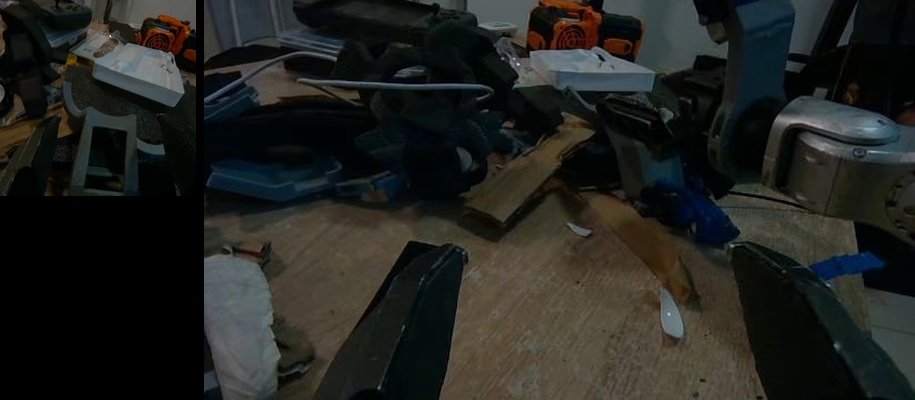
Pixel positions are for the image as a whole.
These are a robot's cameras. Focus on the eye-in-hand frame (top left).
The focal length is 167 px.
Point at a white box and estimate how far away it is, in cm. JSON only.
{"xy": [141, 73], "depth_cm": 19.9}
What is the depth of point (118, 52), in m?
0.252
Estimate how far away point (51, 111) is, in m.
0.173
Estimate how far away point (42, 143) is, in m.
0.075
